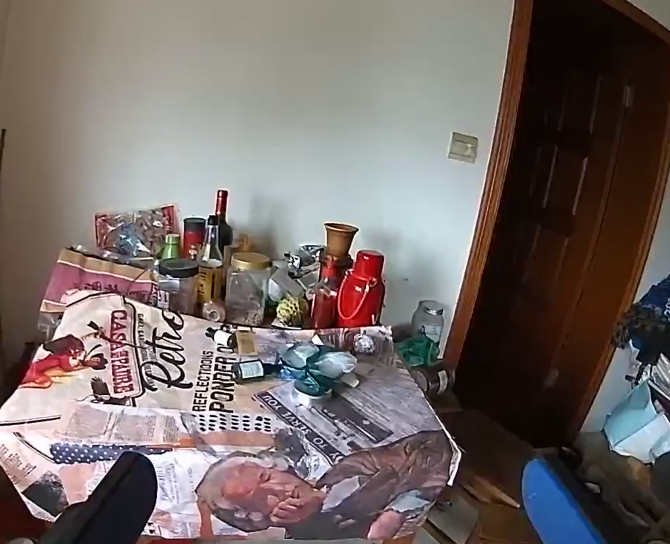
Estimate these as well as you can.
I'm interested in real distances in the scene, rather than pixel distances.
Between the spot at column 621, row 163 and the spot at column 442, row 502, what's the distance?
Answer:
1.544 m
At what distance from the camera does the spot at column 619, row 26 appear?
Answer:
1.258 m
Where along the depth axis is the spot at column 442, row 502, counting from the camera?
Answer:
1.317 m
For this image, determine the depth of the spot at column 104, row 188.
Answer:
1.052 m
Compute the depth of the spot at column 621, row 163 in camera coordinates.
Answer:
1.547 m
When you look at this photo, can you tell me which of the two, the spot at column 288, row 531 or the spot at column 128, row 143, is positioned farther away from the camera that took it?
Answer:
The spot at column 128, row 143
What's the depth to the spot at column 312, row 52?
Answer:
1.072 m
